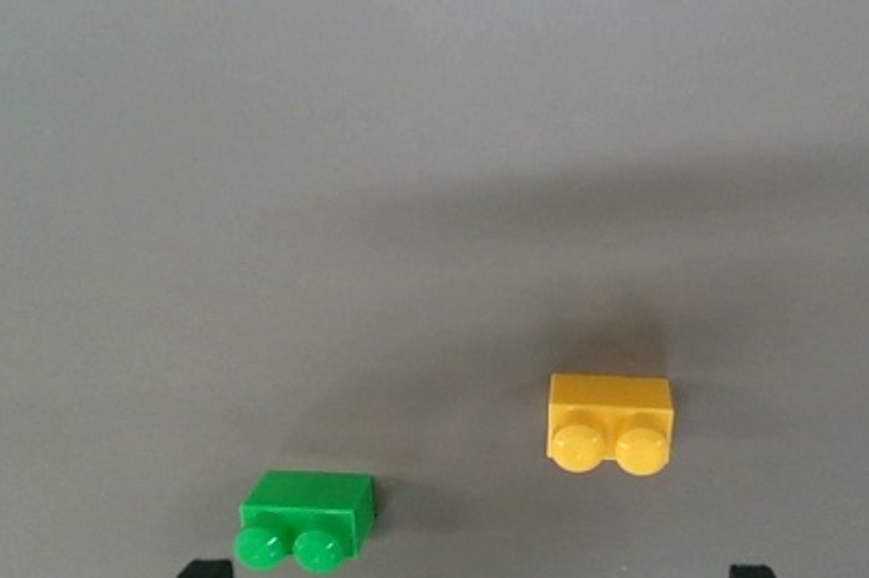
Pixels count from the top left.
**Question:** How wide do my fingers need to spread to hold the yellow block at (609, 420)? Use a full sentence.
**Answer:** The estimated width of the yellow block at (609, 420) is 6.3 cm.

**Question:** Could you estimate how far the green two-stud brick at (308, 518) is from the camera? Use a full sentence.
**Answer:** The distance between the lens and the green two-stud brick at (308, 518) is 44.1 cm.

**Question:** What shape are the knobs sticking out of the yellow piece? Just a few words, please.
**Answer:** Round, short cylinders

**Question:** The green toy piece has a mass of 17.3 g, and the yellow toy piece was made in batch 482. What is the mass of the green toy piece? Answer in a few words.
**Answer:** 17.3 g

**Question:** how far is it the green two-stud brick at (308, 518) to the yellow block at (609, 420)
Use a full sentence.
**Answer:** The vector from the green two-stud brick at (308, 518) to the yellow block at (609, 420) has a length of 16.9 cm.

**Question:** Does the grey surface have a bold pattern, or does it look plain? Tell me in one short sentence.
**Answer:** It looks plain, with only soft shadows across it.

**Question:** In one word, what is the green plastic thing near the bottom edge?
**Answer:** Brick

